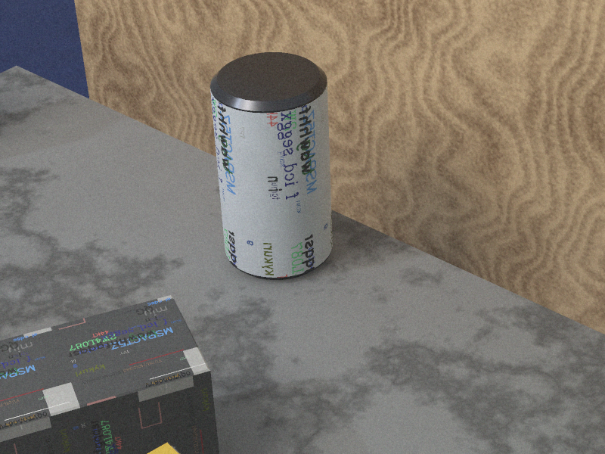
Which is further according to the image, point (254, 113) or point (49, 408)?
point (254, 113)

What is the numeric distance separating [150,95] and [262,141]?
34.8cm

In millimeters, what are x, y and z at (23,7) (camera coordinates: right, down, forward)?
(-686, -539, 3138)

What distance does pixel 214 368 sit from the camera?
2.301ft

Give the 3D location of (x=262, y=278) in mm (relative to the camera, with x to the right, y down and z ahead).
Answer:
(-24, 30, 762)

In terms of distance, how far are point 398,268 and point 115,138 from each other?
9.93 inches

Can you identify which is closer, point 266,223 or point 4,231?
point 266,223

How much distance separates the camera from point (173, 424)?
59.9cm

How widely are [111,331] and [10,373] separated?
0.170ft

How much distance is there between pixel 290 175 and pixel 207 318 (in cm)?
9.6

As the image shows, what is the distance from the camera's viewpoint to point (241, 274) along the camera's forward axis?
0.770 metres

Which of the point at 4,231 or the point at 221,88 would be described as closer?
the point at 221,88

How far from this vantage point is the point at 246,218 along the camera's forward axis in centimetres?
73.9

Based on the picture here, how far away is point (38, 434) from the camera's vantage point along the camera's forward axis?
0.572m

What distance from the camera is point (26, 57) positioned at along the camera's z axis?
114.72 inches

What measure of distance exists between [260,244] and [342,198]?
0.192 m

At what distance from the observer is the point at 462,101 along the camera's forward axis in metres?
0.805

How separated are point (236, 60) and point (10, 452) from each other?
0.893 ft

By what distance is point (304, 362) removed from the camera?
70.2 cm

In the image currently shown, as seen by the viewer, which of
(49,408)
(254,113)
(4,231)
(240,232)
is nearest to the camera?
(49,408)

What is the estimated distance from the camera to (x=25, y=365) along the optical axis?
0.597m

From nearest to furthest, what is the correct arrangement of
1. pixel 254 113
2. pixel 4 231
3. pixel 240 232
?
pixel 254 113
pixel 240 232
pixel 4 231

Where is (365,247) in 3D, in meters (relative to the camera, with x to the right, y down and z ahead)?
(0.039, 0.012, 0.788)
